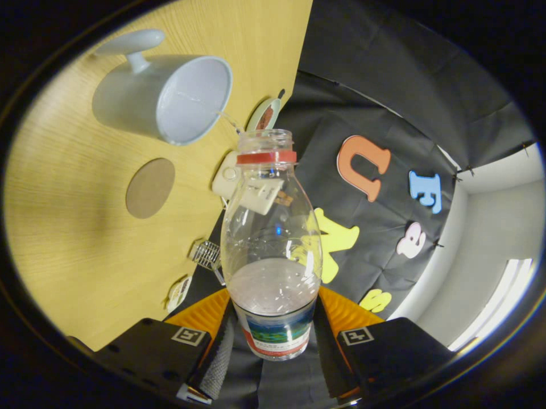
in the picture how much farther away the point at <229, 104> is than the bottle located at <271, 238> 26.0 cm
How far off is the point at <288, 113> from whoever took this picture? 75.9 cm
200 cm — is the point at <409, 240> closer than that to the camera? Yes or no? yes
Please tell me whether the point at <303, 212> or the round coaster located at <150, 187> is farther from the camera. the round coaster located at <150, 187>
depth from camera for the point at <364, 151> 81.2 cm
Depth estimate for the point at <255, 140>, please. 8.9 cm
